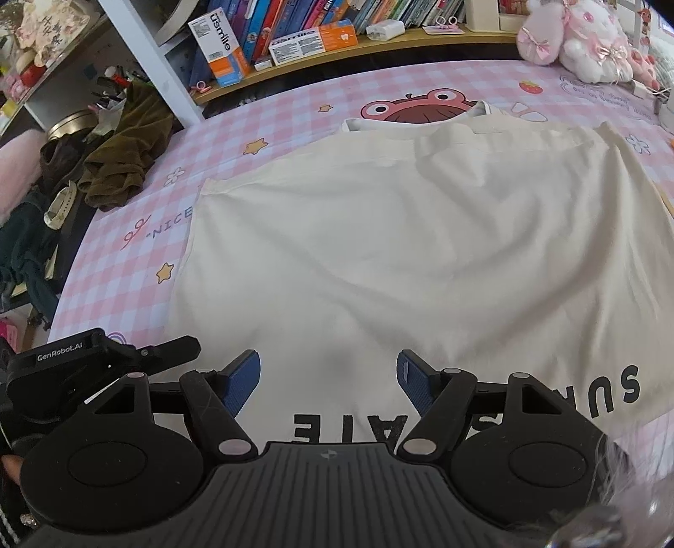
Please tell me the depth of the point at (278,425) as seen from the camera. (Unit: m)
Roughly 0.20m
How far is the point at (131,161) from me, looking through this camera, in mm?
Roughly 409mm
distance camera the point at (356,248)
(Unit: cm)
Roughly 26cm
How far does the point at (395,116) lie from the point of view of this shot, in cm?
Roughly 34cm
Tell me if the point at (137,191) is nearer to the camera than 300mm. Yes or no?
No
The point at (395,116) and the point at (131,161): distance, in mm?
Roughly 401mm
